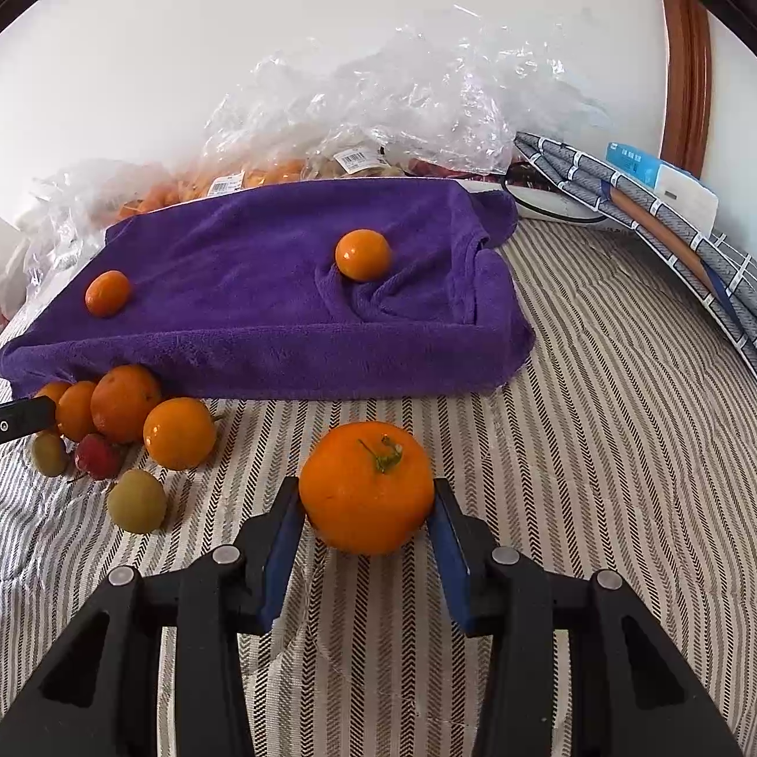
[INFO] width of the smaller orange @ (363, 253): 3.4 cm
[INFO] farther from lens, the round orange @ (365, 479) or the smaller orange @ (363, 253): the smaller orange
[INFO] Euclidean the round orange @ (365, 479)–the smaller orange @ (363, 253): 14.7 cm
[INFO] the purple towel camera depth: 21.5 cm
[INFO] the round orange @ (365, 479) physical width: 3.9 cm
